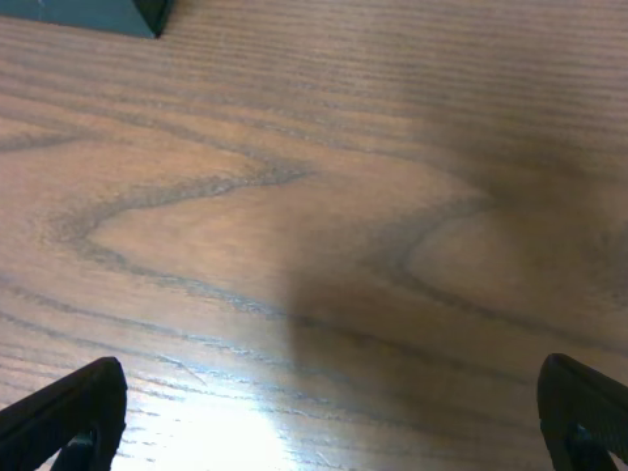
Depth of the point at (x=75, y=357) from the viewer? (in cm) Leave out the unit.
17.8

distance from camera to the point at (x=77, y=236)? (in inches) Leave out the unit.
7.5

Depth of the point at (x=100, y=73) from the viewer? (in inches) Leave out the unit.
8.3

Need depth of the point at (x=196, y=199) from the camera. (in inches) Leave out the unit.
7.5

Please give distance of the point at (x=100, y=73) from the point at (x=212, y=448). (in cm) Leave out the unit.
18.2

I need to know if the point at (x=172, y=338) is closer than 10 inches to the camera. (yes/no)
yes

